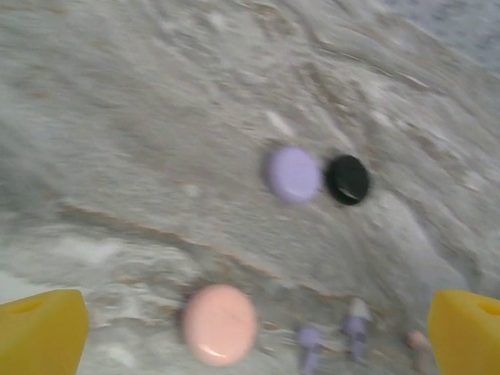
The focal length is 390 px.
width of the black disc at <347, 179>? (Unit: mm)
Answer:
46 millimeters
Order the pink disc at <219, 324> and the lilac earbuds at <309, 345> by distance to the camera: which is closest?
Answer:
the pink disc
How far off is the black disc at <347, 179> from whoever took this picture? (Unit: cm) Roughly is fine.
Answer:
35 centimeters
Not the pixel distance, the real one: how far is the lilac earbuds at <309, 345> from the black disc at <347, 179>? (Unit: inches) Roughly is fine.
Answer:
6 inches
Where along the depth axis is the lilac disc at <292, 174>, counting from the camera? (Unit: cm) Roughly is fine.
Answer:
32 centimeters
